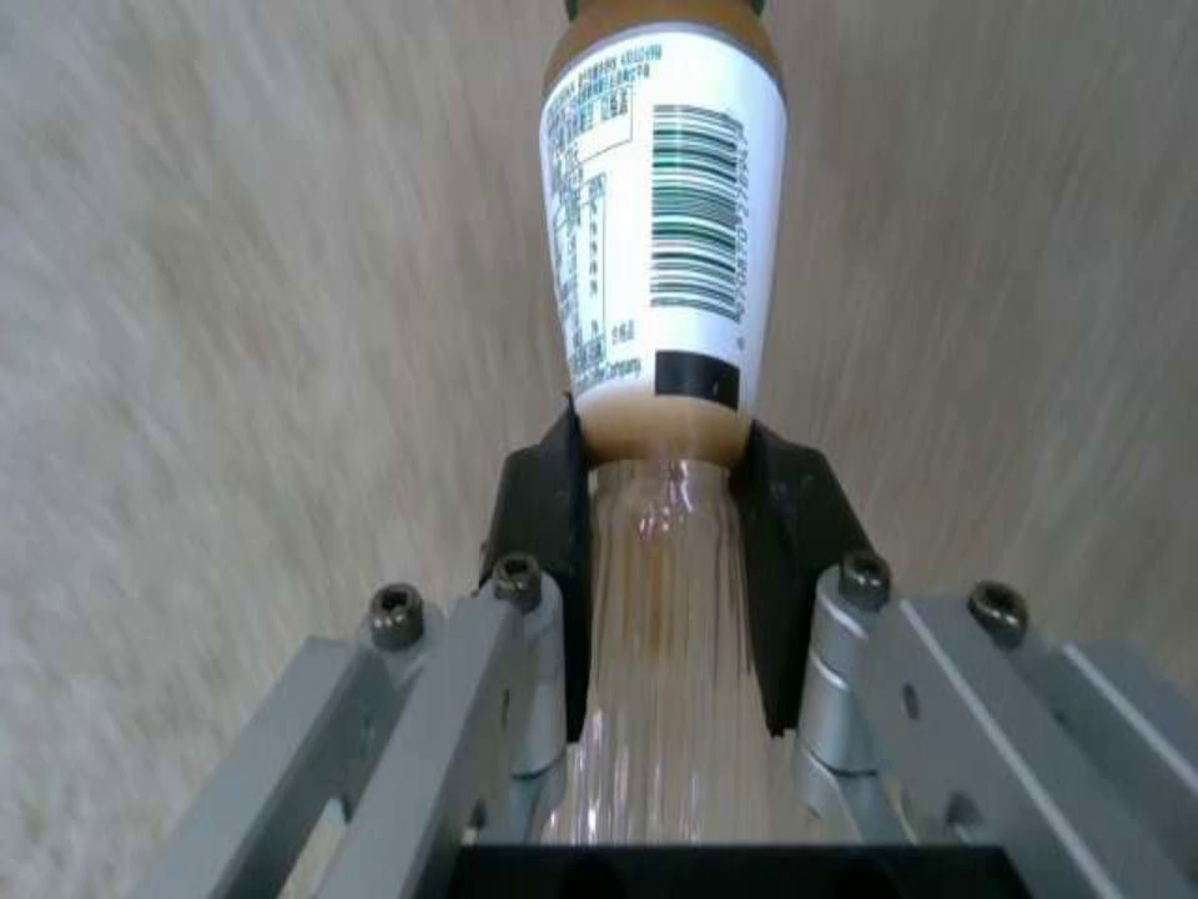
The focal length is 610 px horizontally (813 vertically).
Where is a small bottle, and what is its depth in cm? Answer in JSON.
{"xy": [663, 114], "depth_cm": 10.9}
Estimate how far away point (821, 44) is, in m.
0.22
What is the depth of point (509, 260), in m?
0.23
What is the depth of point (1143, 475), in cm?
19.7
